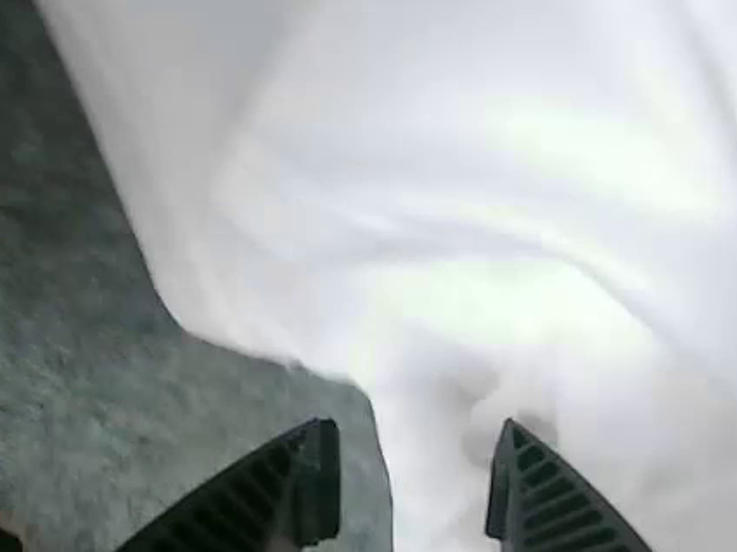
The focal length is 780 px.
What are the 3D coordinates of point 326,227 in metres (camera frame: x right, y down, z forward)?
(-0.008, -0.009, 0.143)

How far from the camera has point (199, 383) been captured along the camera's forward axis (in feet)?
0.584

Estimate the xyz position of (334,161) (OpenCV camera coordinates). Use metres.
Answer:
(-0.006, -0.020, 0.138)

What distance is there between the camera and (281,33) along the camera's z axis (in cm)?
13.4

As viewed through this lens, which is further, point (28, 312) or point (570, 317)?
point (28, 312)

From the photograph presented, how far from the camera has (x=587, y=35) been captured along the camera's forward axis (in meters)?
0.123

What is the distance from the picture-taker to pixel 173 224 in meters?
0.155

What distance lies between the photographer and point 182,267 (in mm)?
159

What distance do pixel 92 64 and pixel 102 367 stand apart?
0.071m

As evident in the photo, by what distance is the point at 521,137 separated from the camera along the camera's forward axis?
5.14 inches

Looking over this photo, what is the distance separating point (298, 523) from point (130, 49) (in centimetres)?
8.6

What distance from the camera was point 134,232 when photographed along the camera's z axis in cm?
16.0

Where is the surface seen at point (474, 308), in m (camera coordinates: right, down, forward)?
(0.020, 0.006, 0.144)

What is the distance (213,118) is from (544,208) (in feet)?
0.200

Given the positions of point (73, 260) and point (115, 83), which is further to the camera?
point (73, 260)

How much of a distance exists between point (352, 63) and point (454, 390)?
0.211 ft

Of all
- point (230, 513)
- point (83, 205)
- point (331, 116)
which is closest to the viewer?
point (230, 513)

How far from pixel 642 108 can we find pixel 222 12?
0.071m

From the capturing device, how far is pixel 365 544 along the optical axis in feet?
0.645

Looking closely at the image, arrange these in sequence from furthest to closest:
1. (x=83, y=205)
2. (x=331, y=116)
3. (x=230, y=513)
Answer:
(x=83, y=205) > (x=331, y=116) > (x=230, y=513)

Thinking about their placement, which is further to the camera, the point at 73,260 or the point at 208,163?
the point at 73,260

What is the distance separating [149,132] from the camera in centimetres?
14.8
